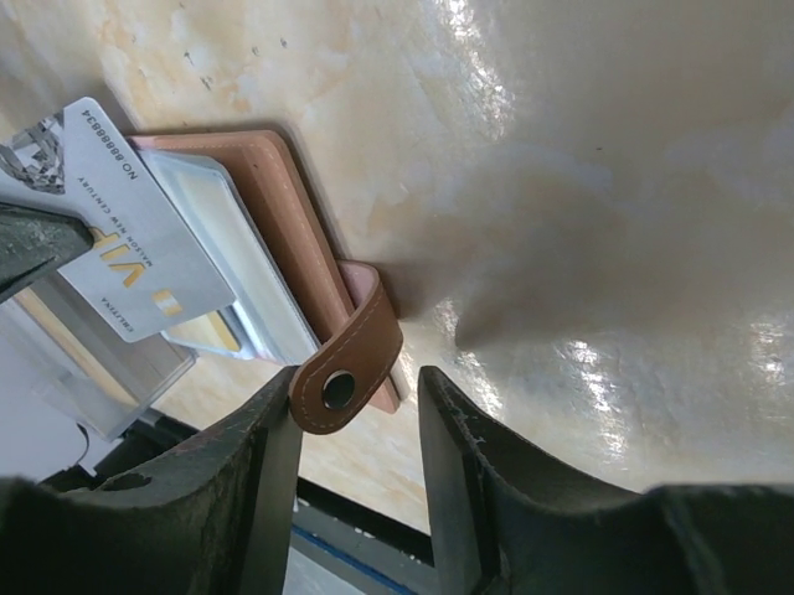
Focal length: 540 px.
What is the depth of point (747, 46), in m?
0.066
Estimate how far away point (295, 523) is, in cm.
44.0
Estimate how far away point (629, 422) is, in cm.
12.4
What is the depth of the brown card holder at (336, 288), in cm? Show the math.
True span ≈ 8.2 cm
Edge pixels: (212, 133), (369, 402)
Span in pixels = √((369 − 212)² + (402 − 133)²) = 311 px
Distance = focal length × true span / span in pixels = 540 × 8.2 / 311 = 14.2 cm
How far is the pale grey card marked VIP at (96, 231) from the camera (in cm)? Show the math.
True span ≈ 8.6 cm
Edge pixels: (24, 131), (166, 328)
Span in pixels = √((166 − 24)² + (328 − 131)²) = 243 px
Distance = focal length × true span / span in pixels = 540 × 8.6 / 243 = 19.1 cm
